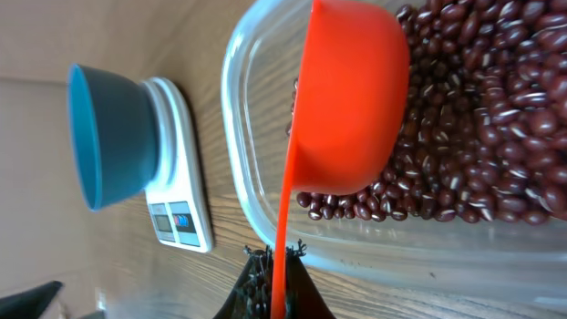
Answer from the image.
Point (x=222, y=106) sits 15.4 centimeters from the camera.
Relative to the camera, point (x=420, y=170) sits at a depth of 12.2 centimeters.
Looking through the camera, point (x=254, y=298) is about 6.3 centimeters away.
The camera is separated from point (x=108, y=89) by 29.1 centimeters.
